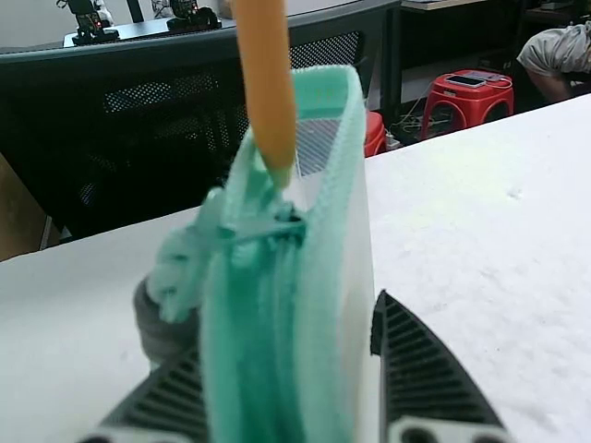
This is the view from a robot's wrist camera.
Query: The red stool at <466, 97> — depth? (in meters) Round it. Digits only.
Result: 1.49
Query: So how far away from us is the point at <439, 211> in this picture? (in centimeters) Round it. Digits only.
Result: 43
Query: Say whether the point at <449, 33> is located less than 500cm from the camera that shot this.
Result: Yep.
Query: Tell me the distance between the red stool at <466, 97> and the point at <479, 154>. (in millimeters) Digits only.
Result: 1104
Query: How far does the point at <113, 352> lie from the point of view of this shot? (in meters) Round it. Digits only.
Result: 0.34
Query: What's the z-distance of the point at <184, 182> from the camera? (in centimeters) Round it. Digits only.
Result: 55
